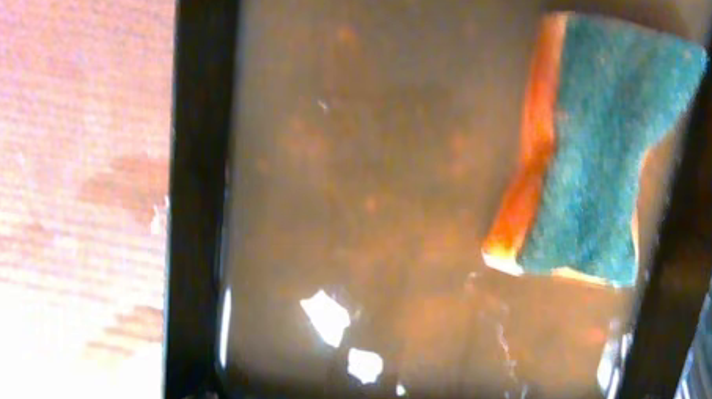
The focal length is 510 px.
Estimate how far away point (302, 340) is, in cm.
21.4
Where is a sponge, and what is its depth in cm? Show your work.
Pixel: (615, 73)
Edge pixels: (563, 273), (628, 24)
Size in pixels = √((628 − 563)² + (273 − 24)²) = 257 px
True size ≈ 9.0 cm
Distance = focal length × true size ÷ size in pixels = 510 × 9.0 ÷ 257 = 17.9 cm
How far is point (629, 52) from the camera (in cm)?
17.3
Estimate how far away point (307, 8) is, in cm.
18.1
